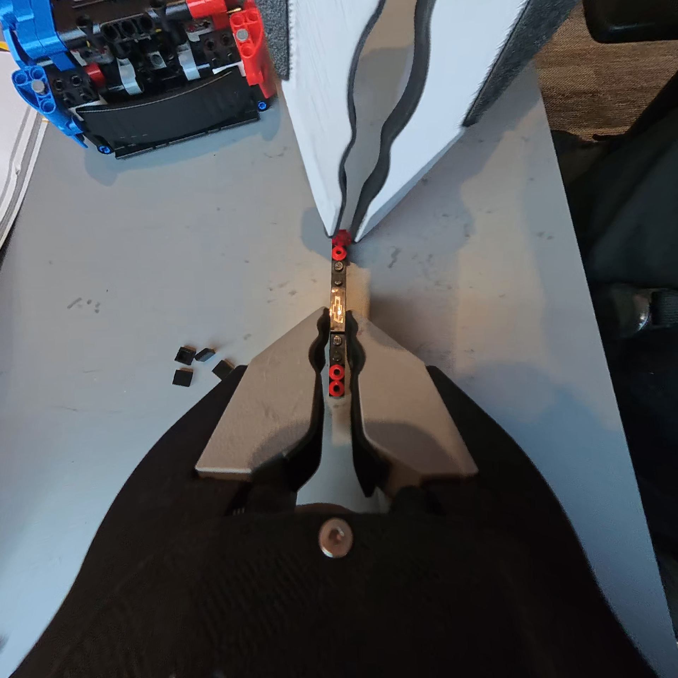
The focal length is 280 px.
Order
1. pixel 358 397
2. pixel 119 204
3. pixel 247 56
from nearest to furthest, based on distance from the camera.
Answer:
pixel 358 397
pixel 247 56
pixel 119 204

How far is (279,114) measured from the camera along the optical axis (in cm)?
17.6

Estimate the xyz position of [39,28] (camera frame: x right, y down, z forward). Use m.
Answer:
(-0.129, -0.134, 0.123)

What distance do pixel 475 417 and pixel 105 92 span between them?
0.238 metres

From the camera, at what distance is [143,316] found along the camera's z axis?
156 millimetres

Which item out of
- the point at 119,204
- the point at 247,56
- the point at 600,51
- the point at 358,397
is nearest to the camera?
the point at 358,397

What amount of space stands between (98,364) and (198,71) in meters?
0.168

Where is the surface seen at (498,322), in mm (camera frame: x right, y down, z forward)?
(87, -9, 154)

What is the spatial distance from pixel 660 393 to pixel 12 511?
33.0 centimetres

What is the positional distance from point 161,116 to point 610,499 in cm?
30.2

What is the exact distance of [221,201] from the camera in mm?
167

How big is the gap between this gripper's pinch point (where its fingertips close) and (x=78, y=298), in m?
0.144

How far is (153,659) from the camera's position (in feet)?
0.124

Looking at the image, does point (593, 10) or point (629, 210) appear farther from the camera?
point (593, 10)

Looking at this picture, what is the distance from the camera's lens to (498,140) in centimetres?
17.2

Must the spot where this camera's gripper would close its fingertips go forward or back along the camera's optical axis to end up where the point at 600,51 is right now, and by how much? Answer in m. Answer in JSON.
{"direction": "forward", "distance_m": 0.840}

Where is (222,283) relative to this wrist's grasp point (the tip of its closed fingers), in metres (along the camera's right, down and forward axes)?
(-0.064, -0.016, 0.006)

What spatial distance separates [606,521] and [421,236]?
0.559 feet

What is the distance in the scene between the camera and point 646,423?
0.503 feet

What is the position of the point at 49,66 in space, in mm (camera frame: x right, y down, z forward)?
(-145, -136, 142)

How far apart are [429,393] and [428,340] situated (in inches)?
2.90

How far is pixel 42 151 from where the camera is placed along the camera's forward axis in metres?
0.172

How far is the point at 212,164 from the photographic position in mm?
171

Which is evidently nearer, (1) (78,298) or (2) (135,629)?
(2) (135,629)

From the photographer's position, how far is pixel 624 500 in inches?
5.48

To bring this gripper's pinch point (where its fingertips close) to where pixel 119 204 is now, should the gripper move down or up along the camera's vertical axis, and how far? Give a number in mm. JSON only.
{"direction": "up", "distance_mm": 63}

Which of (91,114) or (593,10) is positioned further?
(593,10)
